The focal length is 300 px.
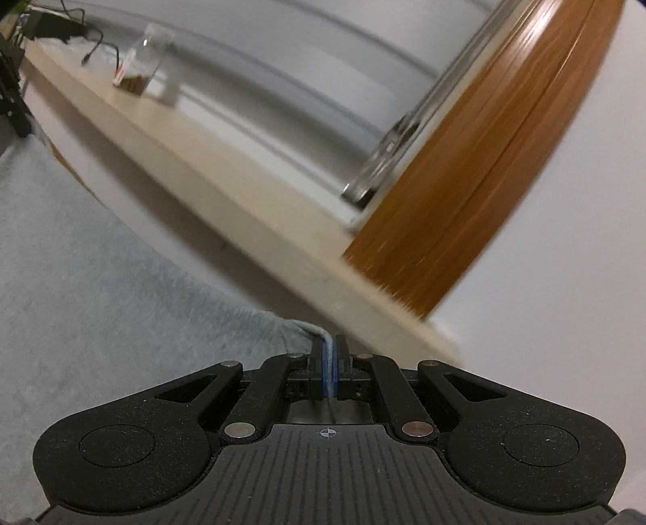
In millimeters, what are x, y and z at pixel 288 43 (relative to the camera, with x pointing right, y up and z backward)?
(-33, 228, -240)

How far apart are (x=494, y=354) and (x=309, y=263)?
14.6cm

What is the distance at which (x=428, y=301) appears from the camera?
0.589 ft

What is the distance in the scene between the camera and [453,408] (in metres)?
0.063

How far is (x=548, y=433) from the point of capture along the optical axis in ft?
0.154

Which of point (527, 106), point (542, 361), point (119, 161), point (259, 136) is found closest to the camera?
point (527, 106)

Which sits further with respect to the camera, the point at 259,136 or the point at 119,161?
the point at 259,136

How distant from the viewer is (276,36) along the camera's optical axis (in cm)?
24.1

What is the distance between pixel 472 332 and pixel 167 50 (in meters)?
0.428

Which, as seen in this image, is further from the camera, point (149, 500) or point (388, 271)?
point (388, 271)

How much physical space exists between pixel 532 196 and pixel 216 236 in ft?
0.748

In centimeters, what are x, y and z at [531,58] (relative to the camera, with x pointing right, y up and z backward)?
(13.7, 14.0, -12.5)

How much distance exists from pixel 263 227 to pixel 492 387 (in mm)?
140

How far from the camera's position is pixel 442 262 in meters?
0.172

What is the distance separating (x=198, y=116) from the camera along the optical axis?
0.994 ft

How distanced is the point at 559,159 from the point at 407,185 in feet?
0.388

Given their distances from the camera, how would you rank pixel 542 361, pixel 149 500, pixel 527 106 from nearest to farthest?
1. pixel 149 500
2. pixel 527 106
3. pixel 542 361

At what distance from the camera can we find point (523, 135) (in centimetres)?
14.1

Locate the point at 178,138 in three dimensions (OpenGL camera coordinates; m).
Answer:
(-0.120, 0.112, -0.218)

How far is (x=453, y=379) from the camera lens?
79 millimetres

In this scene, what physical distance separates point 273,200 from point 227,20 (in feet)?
0.786

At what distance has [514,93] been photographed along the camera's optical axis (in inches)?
5.38

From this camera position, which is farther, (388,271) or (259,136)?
(259,136)
